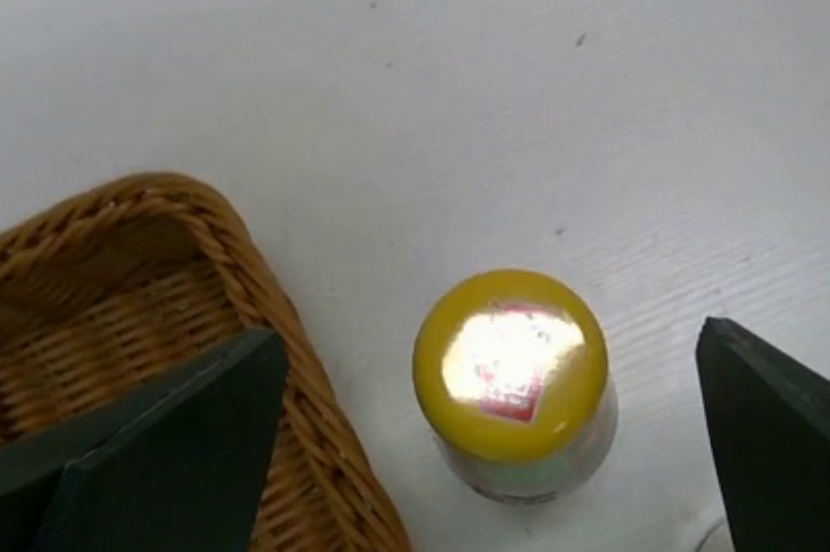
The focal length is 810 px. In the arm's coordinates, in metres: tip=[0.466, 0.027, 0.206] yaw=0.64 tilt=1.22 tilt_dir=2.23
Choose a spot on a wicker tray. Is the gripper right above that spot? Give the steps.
Wicker tray: pixel (29, 328)
Going straight down, the gripper lands at: (489, 342)
Gap right in the image ≈ -0.194 m
Gap up in the image ≈ 0.044 m
Image right, in the arm's axes = (cos(yaw), sin(yaw)) = (cos(0.64), sin(0.64)) = (0.802, 0.597)
Image up, in the arm's axes = (-sin(yaw), cos(yaw)) = (-0.597, 0.802)
Move = gap right · image right + gap up · image up = -0.194 · (0.802, 0.597) + 0.044 · (-0.597, 0.802) = (-0.182, -0.081) m
Target = tip + move = (0.466, 0.027) + (-0.182, -0.081) = (0.284, -0.054) m
Distance to move = √((-0.182)² + (-0.081)²) = 0.199 m
Lined up (within 0.02 m)? 0.199 ≥ 0.02, so no
